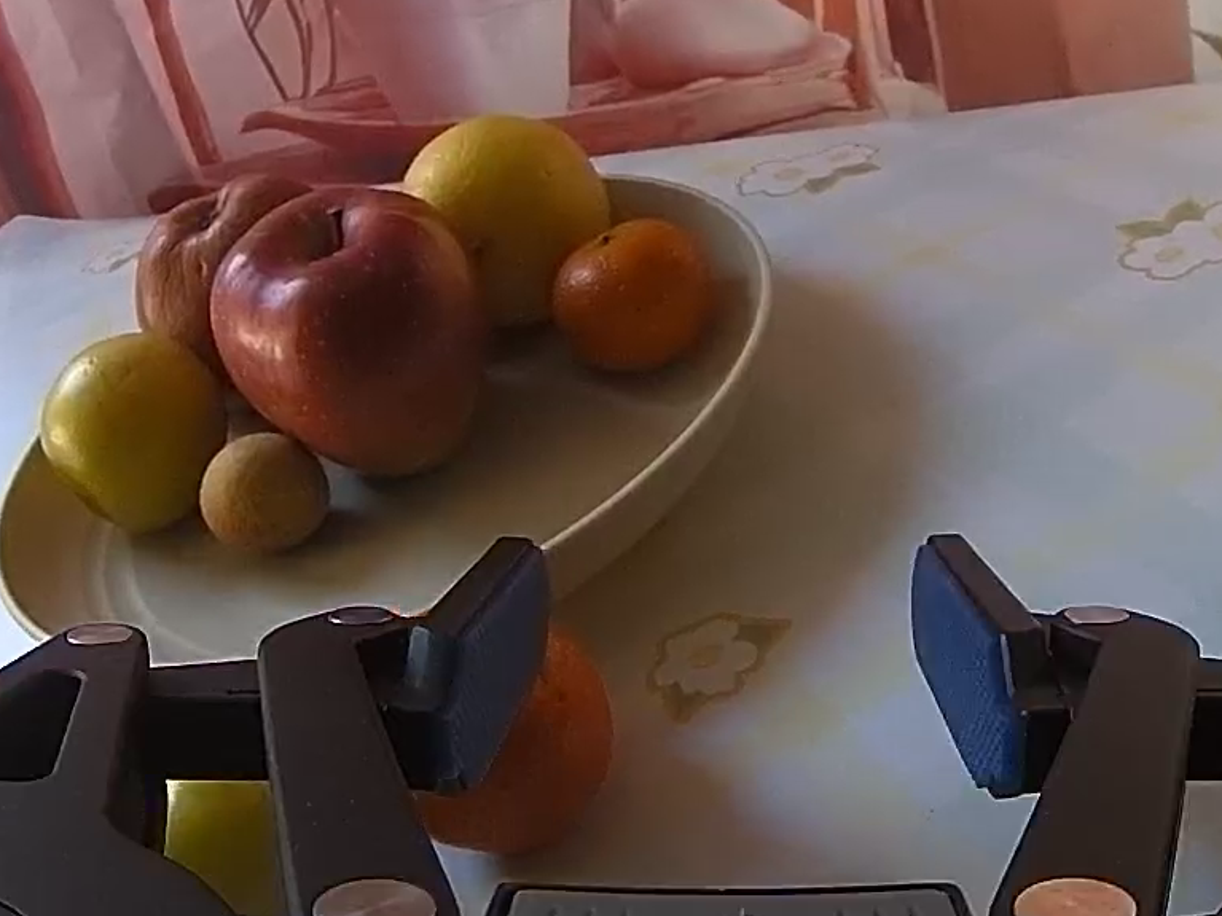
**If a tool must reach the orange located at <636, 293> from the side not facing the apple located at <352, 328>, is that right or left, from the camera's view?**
right

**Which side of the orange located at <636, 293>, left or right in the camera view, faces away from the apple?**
right

